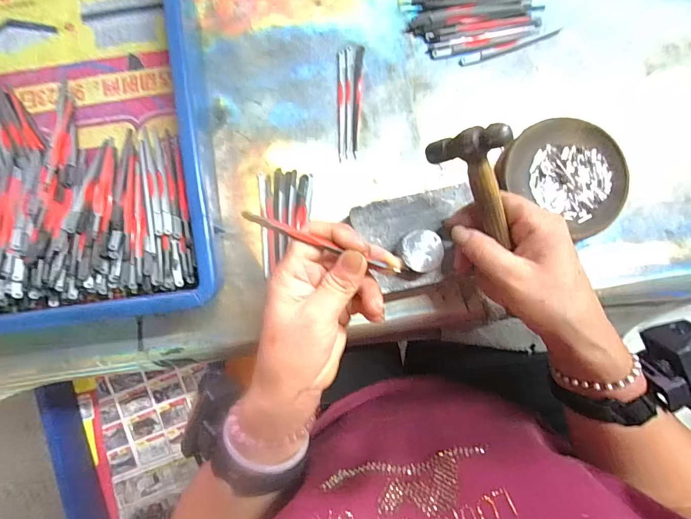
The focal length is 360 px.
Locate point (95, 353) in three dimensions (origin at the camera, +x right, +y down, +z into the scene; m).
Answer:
(-0.240, 0.090, 0.350)

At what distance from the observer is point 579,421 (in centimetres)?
29.4

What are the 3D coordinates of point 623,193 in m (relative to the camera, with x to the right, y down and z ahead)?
(0.254, -0.060, 0.333)

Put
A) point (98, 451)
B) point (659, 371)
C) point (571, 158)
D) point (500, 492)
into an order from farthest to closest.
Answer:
point (98, 451) > point (571, 158) > point (659, 371) > point (500, 492)

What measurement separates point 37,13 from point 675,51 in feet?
2.092

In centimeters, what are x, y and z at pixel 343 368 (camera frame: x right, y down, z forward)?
(-0.2, 14.8, 49.2)

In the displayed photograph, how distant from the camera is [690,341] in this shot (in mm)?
252

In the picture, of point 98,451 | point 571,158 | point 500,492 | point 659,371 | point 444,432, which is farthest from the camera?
point 98,451

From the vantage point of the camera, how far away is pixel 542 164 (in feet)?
1.130

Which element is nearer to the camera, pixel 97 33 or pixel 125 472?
pixel 97 33

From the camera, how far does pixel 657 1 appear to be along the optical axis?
37.6 cm

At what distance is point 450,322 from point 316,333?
0.182 meters

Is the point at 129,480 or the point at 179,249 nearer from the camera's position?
the point at 179,249

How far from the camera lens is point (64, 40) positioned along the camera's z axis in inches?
14.33

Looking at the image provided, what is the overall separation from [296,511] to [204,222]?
217mm

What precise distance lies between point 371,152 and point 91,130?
10.85 inches

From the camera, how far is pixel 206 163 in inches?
13.95

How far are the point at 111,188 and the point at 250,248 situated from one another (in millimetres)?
130

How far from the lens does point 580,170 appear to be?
344mm

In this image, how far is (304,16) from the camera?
0.363m

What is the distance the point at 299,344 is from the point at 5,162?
1.120 feet

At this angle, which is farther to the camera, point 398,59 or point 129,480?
point 129,480

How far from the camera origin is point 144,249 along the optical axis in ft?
1.012
